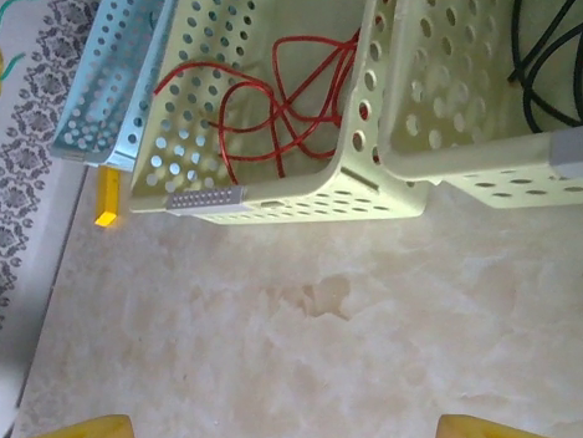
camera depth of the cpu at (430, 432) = Not found.
viewer distance to pixel (64, 354) = 57.7 cm.
depth reading for pixel (100, 305) = 54.2 cm.
